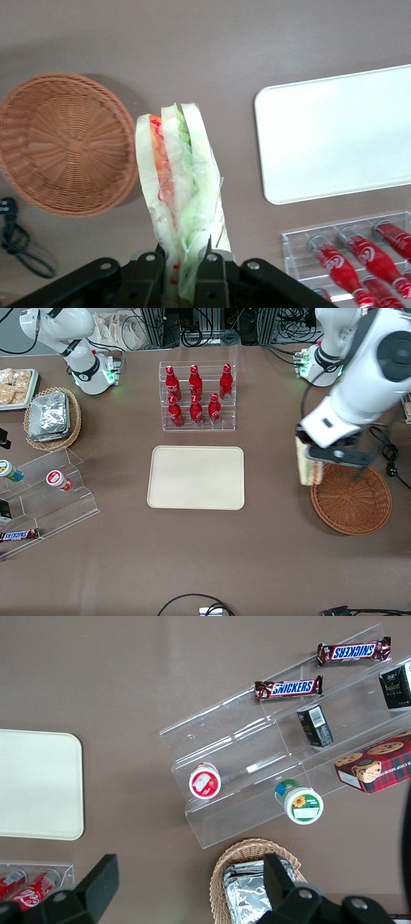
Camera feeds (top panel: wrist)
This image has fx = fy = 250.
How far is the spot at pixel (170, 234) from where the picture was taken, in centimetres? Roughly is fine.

About 13 centimetres.

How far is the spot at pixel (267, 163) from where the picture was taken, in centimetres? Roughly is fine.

About 56 centimetres.

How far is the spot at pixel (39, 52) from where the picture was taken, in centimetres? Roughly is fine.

About 50 centimetres.

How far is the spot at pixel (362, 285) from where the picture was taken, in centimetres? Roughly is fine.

About 48 centimetres.

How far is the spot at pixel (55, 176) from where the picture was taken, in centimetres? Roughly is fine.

About 54 centimetres.

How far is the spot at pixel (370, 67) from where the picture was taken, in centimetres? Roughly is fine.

About 51 centimetres.

